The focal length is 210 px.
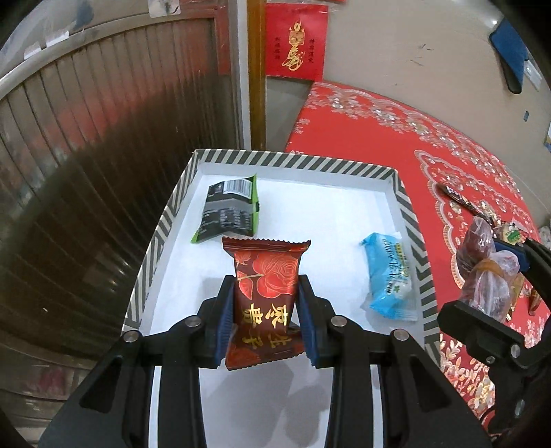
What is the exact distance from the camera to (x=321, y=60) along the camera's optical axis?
456 mm

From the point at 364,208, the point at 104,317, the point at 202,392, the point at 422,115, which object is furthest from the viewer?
the point at 422,115

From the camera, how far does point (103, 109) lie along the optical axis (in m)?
0.18

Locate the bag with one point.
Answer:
(486, 272)

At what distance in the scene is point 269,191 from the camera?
0.22m

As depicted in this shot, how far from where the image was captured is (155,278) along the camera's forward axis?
151mm

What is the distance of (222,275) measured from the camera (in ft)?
0.56

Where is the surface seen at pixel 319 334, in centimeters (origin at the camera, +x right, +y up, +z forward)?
(2.1, -4.2, 7.3)

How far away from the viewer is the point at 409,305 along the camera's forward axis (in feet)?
0.44

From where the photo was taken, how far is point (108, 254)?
257mm

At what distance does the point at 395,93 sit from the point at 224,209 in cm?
66.6

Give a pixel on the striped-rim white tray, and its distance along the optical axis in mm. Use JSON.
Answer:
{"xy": [293, 162], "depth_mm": 212}

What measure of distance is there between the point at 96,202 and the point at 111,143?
0.08 metres

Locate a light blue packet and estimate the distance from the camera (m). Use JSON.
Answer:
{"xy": [391, 276], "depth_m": 0.143}

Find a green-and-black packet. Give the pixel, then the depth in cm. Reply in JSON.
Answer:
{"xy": [229, 209], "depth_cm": 17.2}

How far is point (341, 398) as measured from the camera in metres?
0.04

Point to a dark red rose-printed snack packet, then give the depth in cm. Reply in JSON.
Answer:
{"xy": [264, 293], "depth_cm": 10.4}

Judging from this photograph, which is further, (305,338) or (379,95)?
(379,95)

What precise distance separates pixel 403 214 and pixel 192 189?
22.0cm

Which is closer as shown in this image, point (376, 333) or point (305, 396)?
point (376, 333)

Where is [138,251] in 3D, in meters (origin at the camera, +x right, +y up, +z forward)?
(-0.224, -0.044, 0.328)

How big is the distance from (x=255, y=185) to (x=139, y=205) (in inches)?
9.13

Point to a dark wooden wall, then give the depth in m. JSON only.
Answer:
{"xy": [86, 172], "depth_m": 0.188}
